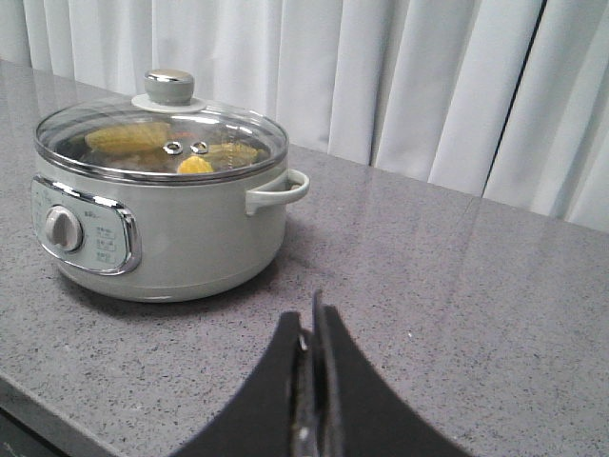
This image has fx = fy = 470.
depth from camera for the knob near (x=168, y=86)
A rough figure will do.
44 cm
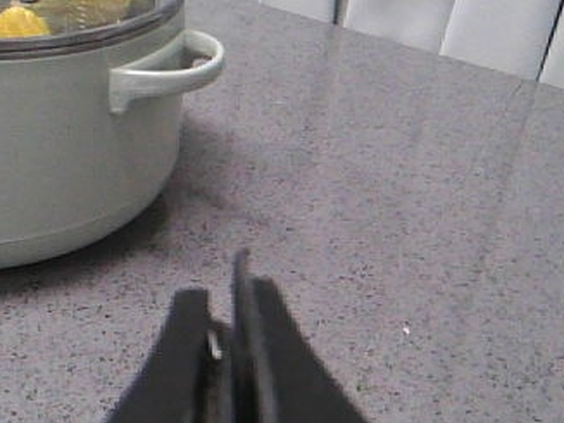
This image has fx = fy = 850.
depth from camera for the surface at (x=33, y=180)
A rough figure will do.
40 cm
